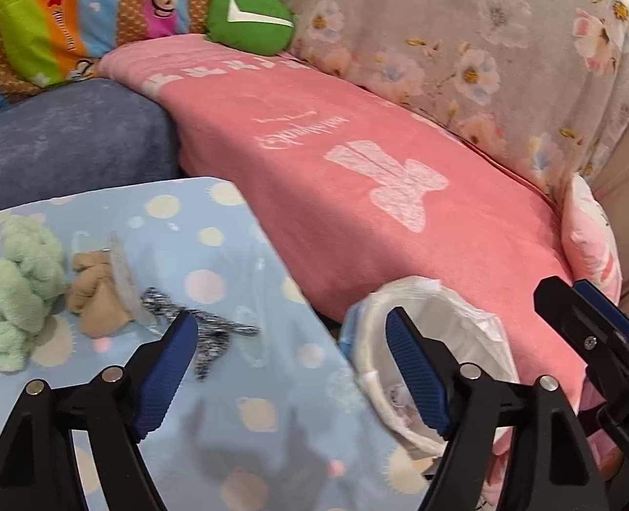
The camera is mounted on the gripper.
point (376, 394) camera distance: 28.3 centimetres
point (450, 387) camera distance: 7.3 centimetres
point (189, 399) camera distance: 23.6 centimetres
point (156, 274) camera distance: 30.9 centimetres
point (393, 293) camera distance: 38.5 centimetres
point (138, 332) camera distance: 25.7 centimetres
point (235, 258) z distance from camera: 36.4 centimetres
